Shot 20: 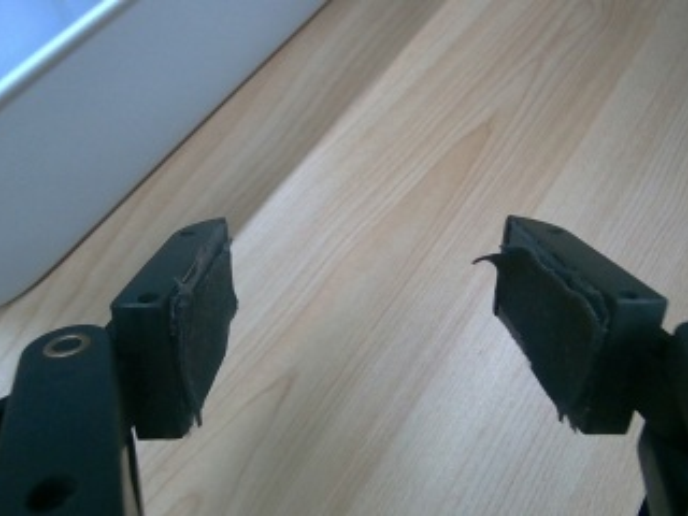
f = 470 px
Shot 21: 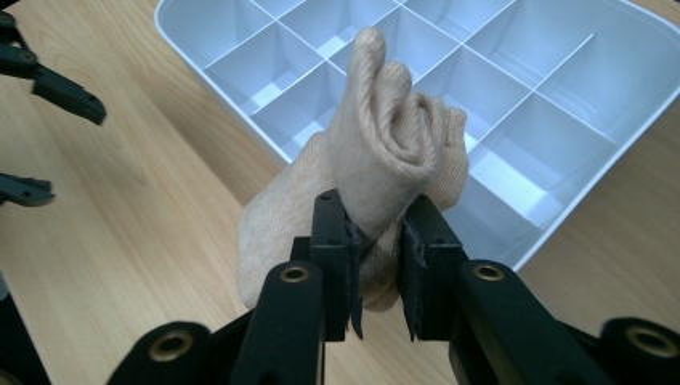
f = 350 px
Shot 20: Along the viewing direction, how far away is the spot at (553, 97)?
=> About 0.225 meters
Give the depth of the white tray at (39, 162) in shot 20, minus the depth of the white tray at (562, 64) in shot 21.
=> -0.109 meters
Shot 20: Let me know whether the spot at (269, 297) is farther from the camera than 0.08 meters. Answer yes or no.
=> Yes
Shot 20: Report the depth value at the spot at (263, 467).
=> About 0.156 meters
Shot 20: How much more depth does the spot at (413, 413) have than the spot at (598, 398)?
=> About 0.089 meters
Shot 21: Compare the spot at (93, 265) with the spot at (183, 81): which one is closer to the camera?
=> The spot at (93, 265)
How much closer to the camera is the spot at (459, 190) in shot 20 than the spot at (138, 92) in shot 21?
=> 0.136 meters
